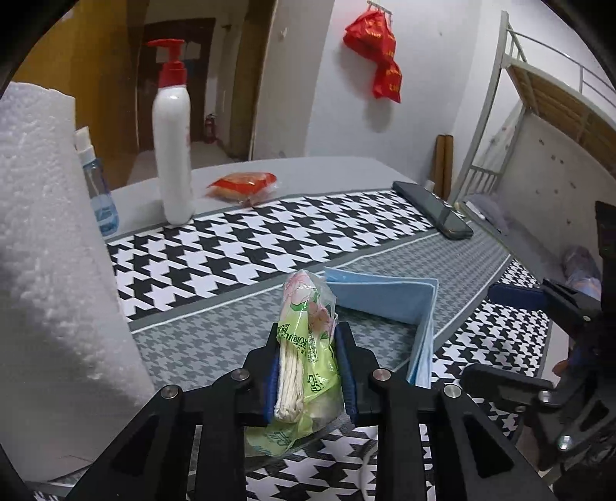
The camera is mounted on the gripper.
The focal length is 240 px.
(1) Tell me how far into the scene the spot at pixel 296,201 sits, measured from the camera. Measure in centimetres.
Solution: 29.6 centimetres
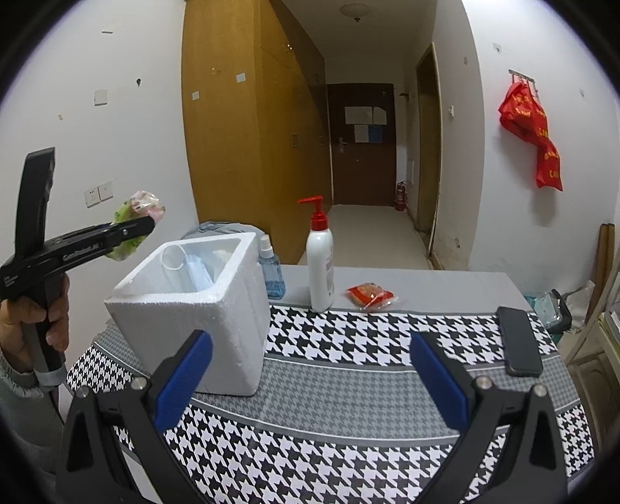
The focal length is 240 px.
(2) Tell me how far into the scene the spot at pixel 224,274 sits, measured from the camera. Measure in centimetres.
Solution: 24.1 centimetres
